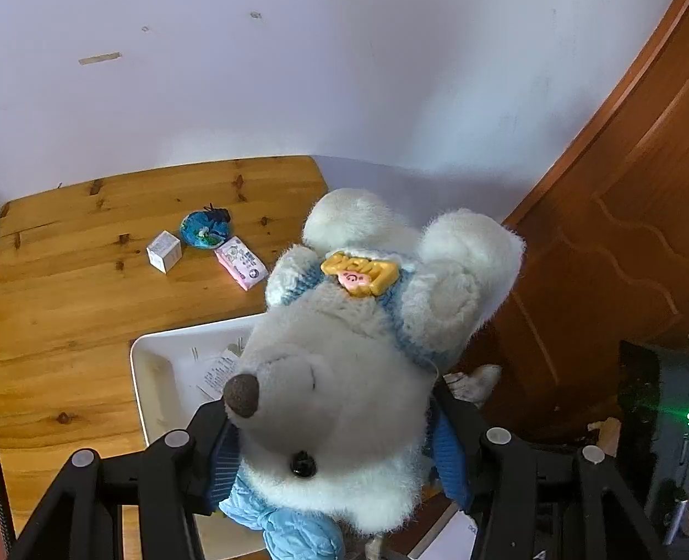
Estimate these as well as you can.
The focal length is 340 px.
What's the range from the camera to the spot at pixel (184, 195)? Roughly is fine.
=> The camera is 51 cm from the spot at pixel (184, 195).
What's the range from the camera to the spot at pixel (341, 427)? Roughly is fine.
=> The camera is 9 cm from the spot at pixel (341, 427).
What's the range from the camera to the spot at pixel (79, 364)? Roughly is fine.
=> The camera is 31 cm from the spot at pixel (79, 364).
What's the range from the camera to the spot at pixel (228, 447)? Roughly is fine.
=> The camera is 8 cm from the spot at pixel (228, 447).
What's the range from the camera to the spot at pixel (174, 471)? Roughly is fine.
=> The camera is 6 cm from the spot at pixel (174, 471).
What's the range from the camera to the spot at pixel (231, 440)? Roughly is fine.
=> The camera is 9 cm from the spot at pixel (231, 440).
